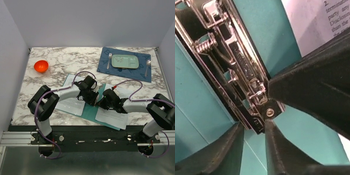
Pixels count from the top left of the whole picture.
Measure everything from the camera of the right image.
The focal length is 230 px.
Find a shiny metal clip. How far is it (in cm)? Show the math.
Pixel: (225, 54)
Edge pixels: (197, 66), (250, 39)
Size in pixels = √((250 − 197)² + (66 − 39)²) = 59 px
Physical size ≈ 3.2 cm
Distance = focal length × physical size ÷ size in pixels = 230 × 3.2 ÷ 59 = 12.5 cm
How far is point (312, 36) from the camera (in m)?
0.139
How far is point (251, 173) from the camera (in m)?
0.173
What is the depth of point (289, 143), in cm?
10.1
